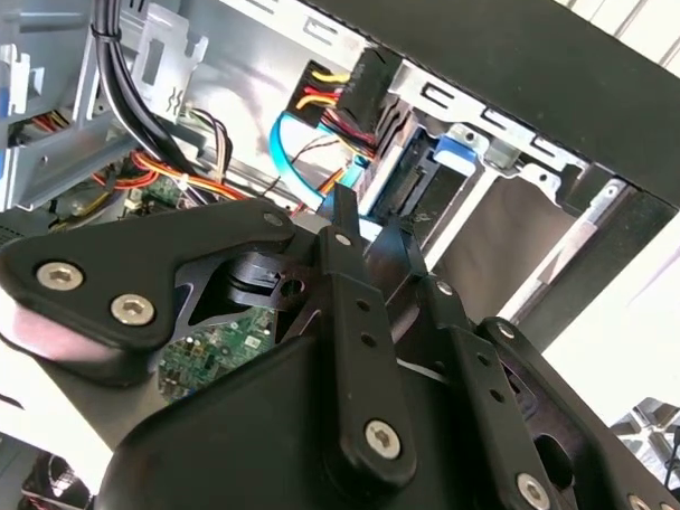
Tell me the distance between the camera and the point at 77,402. Report lengths in meters. Roughly is fine. 0.06
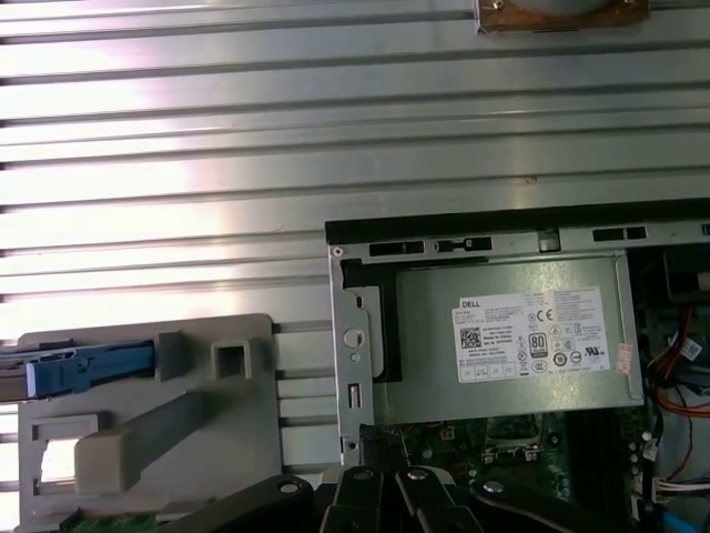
Tell me the distance between the camera and the point at 227,512. Report lengths in meters. Roughly is fine. 0.09
